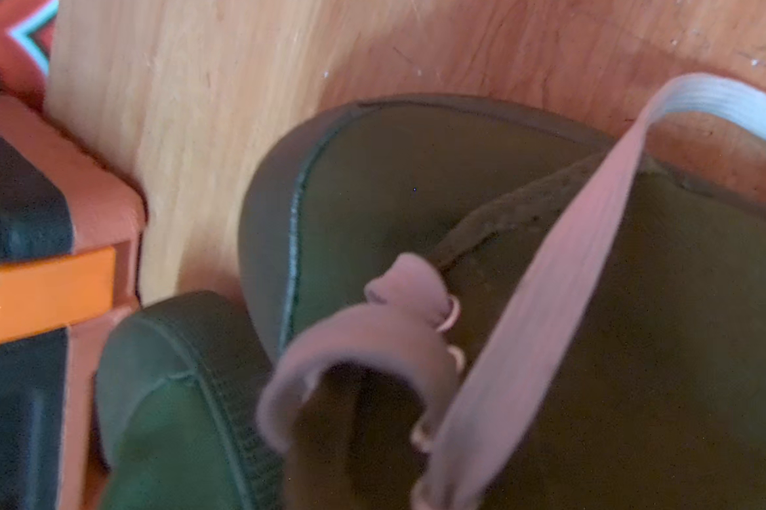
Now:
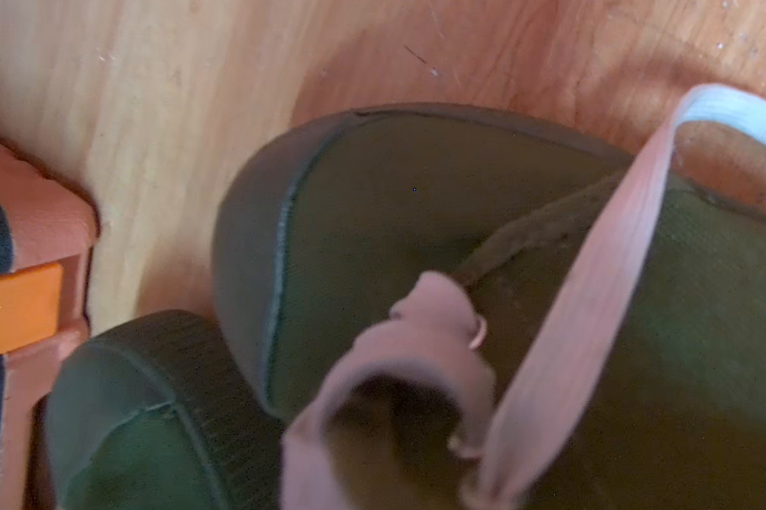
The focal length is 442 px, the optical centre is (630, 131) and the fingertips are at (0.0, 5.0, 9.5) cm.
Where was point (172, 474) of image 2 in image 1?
[193, 437]
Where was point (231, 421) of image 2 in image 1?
[246, 392]
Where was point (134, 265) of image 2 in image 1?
[175, 249]
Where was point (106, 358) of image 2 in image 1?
[142, 331]
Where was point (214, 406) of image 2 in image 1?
[231, 378]
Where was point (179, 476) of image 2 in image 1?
[199, 439]
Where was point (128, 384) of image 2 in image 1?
[158, 355]
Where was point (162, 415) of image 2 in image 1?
[186, 383]
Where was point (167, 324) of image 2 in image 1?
[195, 303]
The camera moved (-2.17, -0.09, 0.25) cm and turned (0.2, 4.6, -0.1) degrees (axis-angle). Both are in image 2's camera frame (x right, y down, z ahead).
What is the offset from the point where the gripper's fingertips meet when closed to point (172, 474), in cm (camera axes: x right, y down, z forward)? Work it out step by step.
Same point in image 1: (193, 437)
Lens distortion: small
Corrected for the turn = (193, 437) rotated by (-0.2, -4.6, 0.1) degrees = (115, 466)
Parallax in x = 115 - 172 = -57 px
Pixels from centre = 115 - 630 = -515 px
Depth = (focal length · move right - pixels from centre · move ahead) / parallax = (442 · (-2.17) - (-515) · 0.25) / (-57) = (-959.14 - (-128.75)) / (-57) = -830.39 / (-57) = 14.6 cm
Right of the camera ≈ -15.2 cm
Down from the camera ≈ 10.6 cm
From the fingertips = (right, down, depth) - fingertips = (-15.2, 10.6, 14.6) - (0.0, 5.0, 9.5) = (-15.2, 5.6, 5.1) cm
Would the fingertips close on that exact spot? no
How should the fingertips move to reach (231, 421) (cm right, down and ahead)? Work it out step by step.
Same point in image 1: (246, 392)
Lens distortion: small
Corrected for the turn = (246, 392) rotated by (-0.2, -4.6, 0.1) degrees = (177, 414)
Parallax in x = 177 - 231 = -54 px
Pixels from centre = 177 - 630 = -453 px
Depth = (focal length · move right - pixels from centre · move ahead) / parallax = (442 · (-2.17) - (-453) · 0.25) / (-54) = (-959.14 - (-113.25)) / (-54) = -845.89 / (-54) = 15.7 cm
Right of the camera ≈ -14.2 cm
Down from the camera ≈ 9.7 cm
From the fingertips = (right, down, depth) - fingertips = (-14.2, 9.7, 15.7) - (0.0, 5.0, 9.5) = (-14.2, 4.7, 6.2) cm
Would the fingertips close on that exact spot? no
